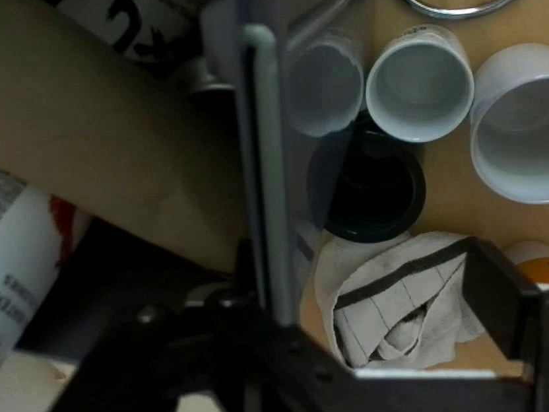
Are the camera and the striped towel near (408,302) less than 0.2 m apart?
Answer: no
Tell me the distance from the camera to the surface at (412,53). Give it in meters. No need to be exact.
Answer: 0.39
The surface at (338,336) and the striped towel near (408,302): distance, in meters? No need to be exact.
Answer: 0.08
